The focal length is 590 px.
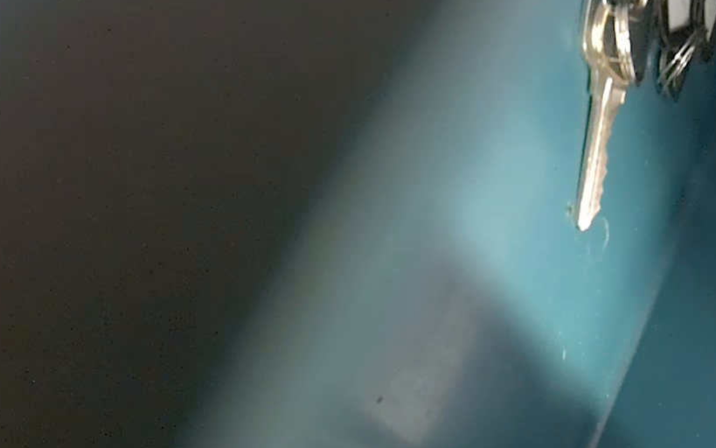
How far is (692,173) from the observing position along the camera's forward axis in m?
0.180

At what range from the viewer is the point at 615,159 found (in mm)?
149

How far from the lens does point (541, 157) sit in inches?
5.12

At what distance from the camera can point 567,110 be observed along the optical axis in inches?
5.20

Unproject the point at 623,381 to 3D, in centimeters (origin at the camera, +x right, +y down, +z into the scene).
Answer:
(8.0, 4.4, 16.1)

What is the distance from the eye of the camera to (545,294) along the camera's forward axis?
0.453ft

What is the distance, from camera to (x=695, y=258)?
0.171 m

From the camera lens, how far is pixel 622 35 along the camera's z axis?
0.134 m

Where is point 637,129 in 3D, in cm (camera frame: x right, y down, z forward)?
(7.6, -2.5, 15.4)

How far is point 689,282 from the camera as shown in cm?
16.8

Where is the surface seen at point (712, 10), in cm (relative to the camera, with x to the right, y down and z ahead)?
(10.3, -6.0, 16.2)

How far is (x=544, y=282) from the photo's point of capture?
0.452 ft
